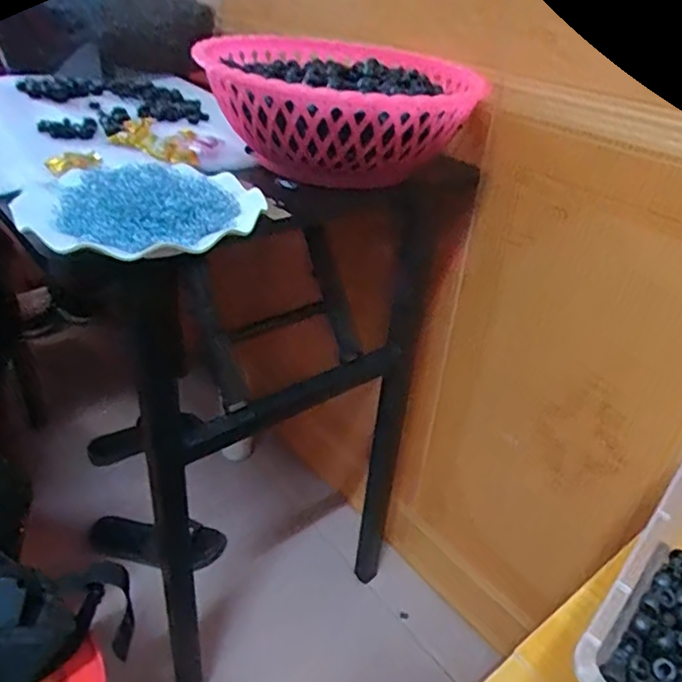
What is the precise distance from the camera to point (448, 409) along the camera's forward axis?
931mm

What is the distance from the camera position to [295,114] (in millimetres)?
534

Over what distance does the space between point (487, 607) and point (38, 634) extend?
0.720 m

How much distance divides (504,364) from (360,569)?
48.5 centimetres

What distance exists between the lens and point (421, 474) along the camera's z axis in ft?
3.334

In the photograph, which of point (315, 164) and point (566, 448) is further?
point (566, 448)

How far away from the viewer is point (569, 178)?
617 millimetres

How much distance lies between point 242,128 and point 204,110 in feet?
0.796

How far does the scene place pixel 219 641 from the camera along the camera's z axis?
3.125 ft

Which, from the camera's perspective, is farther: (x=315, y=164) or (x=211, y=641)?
(x=211, y=641)

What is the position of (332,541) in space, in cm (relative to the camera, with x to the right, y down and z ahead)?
(-1.7, 37.4, 110.7)

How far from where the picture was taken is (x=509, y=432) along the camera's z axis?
0.870m

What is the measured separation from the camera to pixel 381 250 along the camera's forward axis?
2.332ft

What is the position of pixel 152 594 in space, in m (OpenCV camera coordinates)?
(-0.310, 0.417, 0.972)

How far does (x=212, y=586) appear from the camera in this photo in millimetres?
1030

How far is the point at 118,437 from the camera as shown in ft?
4.127

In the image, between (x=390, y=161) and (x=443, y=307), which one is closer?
(x=390, y=161)

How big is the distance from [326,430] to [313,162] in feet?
2.526

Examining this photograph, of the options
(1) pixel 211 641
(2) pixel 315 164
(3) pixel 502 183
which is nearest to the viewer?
(2) pixel 315 164

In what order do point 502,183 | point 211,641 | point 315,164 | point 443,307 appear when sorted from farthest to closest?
point 211,641
point 443,307
point 502,183
point 315,164

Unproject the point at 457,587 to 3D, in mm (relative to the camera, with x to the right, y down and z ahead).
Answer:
(201, 425, 1018)

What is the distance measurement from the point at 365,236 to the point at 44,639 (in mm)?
513

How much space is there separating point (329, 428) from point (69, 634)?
74.8cm
